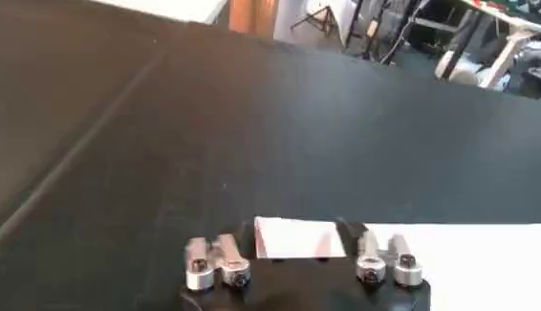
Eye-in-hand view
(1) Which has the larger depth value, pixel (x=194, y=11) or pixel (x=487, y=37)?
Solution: Comparing pixel (x=194, y=11) with pixel (x=487, y=37), the object at greater depth is pixel (x=487, y=37).
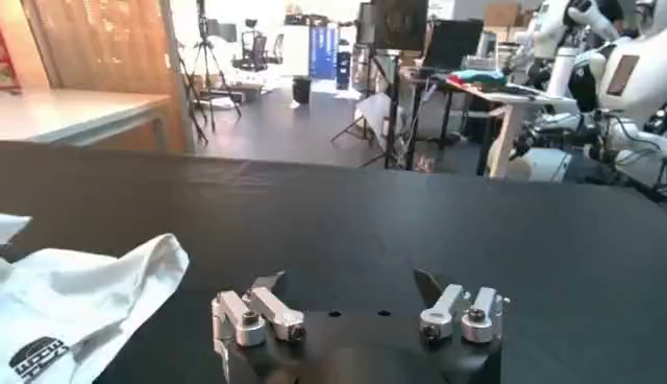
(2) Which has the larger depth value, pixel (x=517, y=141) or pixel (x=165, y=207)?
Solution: Comparing pixel (x=517, y=141) with pixel (x=165, y=207), the object at greater depth is pixel (x=517, y=141).
